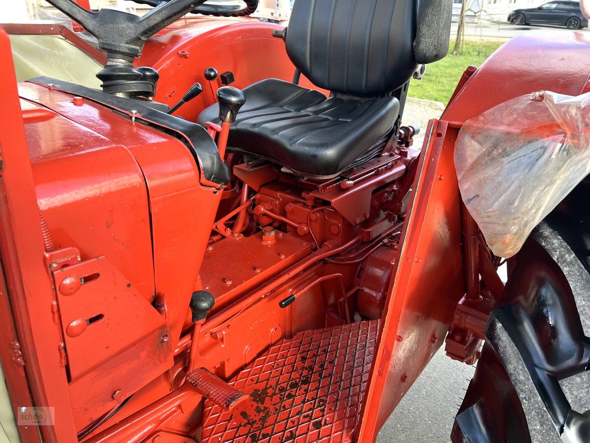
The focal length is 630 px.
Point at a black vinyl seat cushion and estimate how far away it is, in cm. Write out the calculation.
Position in the image: (306, 126)
Opposite edges: (198, 121), (389, 130)
Apparent size = √((389 - 198)² + (130 - 121)²) = 191 px
Actual size ≈ 47.9 cm
Depth = focal length × actual size / apparent size = 630 × 47.9 / 191 = 158.0 cm
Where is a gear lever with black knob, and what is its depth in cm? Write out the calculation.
Position in the image: (198, 319)
Opposite edges: (189, 372), (203, 291)
Apparent size = √((203 - 189)² + (372 - 291)²) = 82 px
Actual size ≈ 15.1 cm
Depth = focal length × actual size / apparent size = 630 × 15.1 / 82 = 116.0 cm
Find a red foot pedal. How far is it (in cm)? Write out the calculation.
Position in the image: (215, 388)
Opposite edges: (188, 373), (239, 403)
Apparent size = √((239 - 188)² + (403 - 373)²) = 59 px
Actual size ≈ 10.7 cm
Depth = focal length × actual size / apparent size = 630 × 10.7 / 59 = 114.3 cm
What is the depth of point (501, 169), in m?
1.05
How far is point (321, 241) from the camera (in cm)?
165.1
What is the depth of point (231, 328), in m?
1.32
